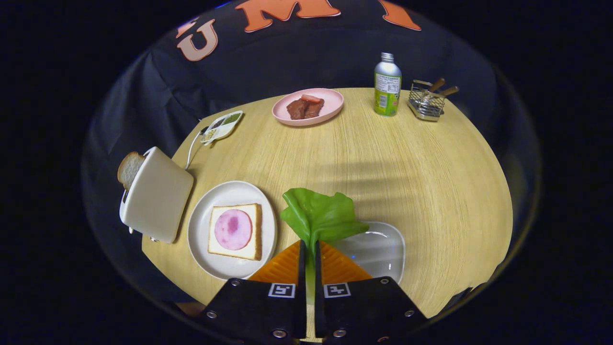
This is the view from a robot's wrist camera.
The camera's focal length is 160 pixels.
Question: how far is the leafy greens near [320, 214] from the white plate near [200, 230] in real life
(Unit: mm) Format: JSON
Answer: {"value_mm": 261}

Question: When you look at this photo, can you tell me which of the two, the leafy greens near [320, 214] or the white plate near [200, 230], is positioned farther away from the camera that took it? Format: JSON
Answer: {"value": "white plate"}

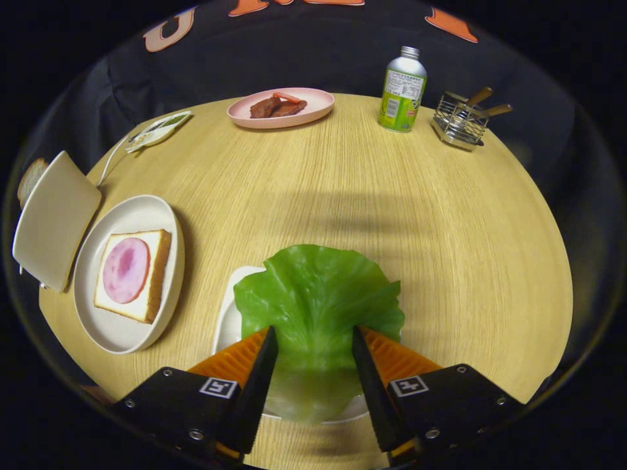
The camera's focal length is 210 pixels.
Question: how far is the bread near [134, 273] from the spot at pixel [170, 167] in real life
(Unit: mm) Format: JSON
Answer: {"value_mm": 236}

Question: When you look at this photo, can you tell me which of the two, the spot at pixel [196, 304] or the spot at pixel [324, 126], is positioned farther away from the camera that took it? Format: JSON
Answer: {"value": "spot at pixel [324, 126]"}

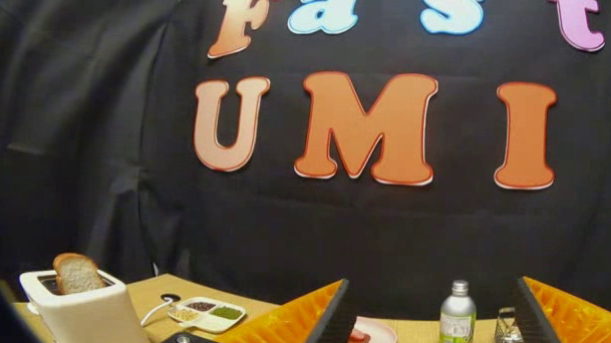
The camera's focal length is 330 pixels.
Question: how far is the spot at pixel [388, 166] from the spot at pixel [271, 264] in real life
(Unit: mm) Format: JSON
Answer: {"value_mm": 492}

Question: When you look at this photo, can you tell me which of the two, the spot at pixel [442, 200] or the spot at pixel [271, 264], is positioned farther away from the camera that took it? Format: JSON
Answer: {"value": "spot at pixel [271, 264]"}

